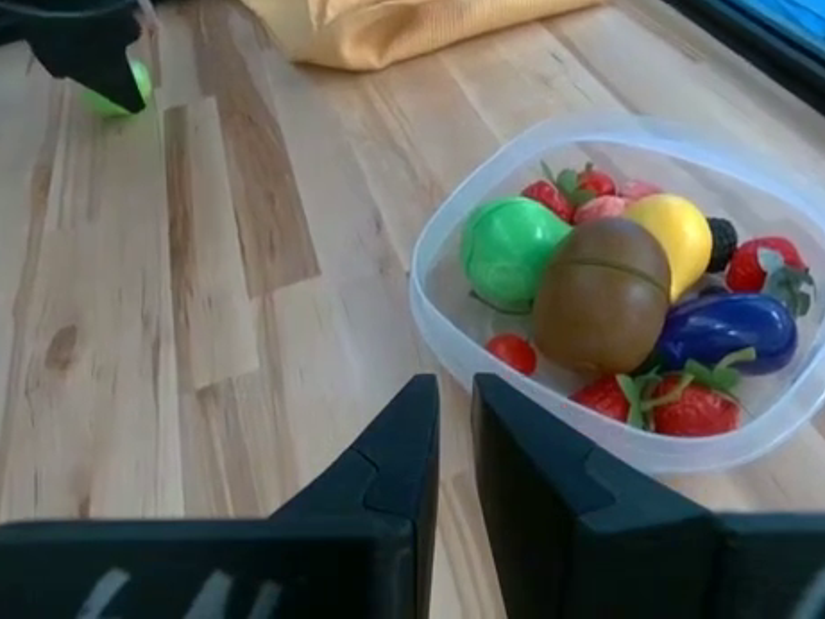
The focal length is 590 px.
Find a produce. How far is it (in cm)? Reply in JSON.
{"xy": [603, 294], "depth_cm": 21.7}
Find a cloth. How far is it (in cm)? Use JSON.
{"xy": [357, 22], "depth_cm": 44.0}
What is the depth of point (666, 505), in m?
0.061
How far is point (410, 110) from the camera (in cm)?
42.3
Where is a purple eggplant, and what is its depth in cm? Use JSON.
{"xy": [720, 324], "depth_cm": 23.5}
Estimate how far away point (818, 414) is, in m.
0.245
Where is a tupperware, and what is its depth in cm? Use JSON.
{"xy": [652, 151], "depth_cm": 30.2}
